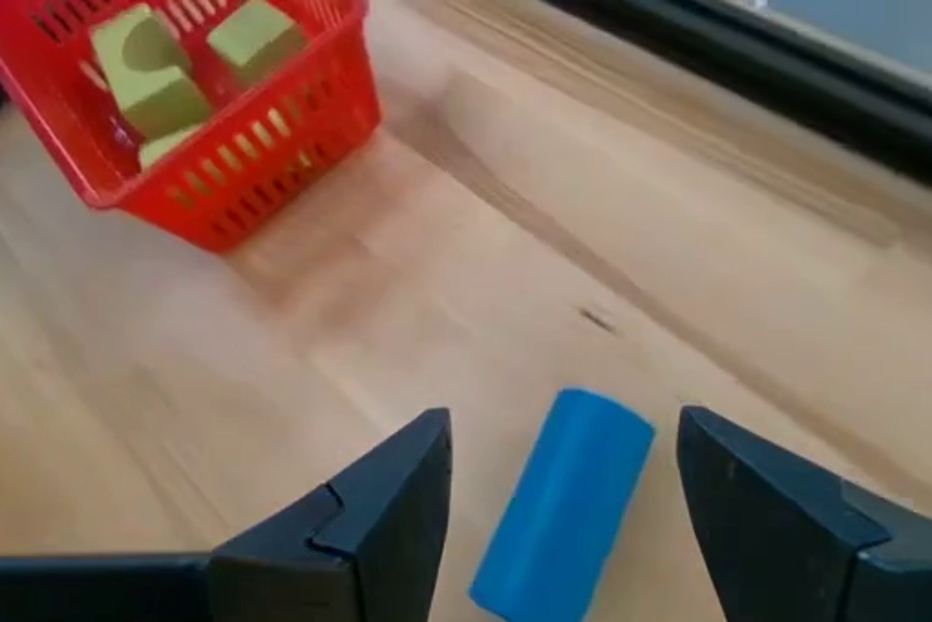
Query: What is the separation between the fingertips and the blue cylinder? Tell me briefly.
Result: Right now, the blue cylinder is 5.8 cm from the gripper tips.
